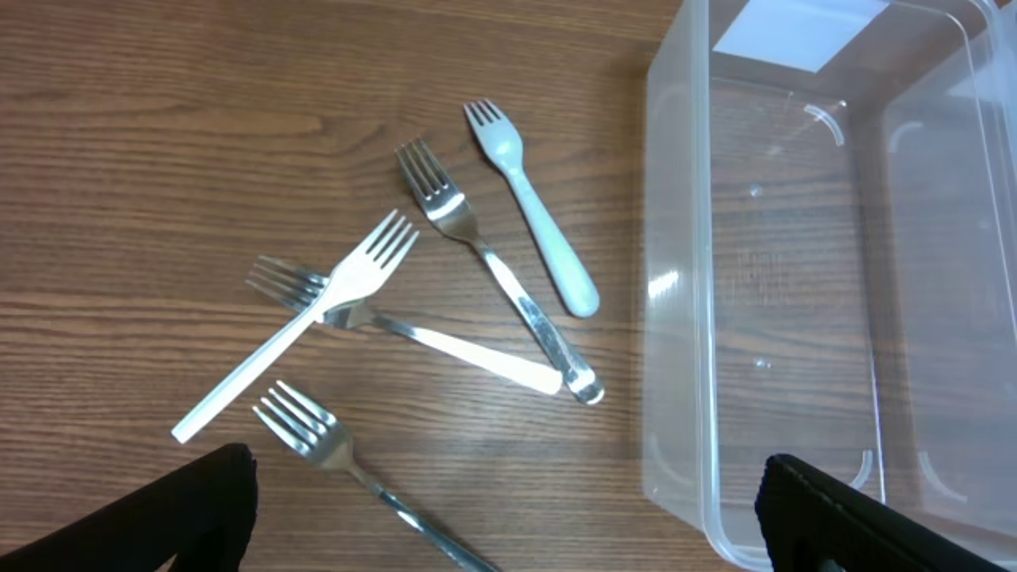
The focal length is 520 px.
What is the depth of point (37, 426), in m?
0.263
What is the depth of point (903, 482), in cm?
32.7
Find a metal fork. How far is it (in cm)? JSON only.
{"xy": [439, 196], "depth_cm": 31.8}
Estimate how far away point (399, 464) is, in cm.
28.5
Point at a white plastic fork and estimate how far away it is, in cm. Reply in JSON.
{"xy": [496, 132], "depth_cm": 33.0}
